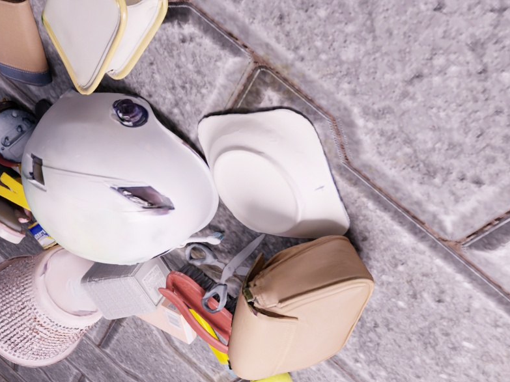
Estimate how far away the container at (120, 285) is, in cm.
95.2
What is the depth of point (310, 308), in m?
0.62
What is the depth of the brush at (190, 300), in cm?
88.0
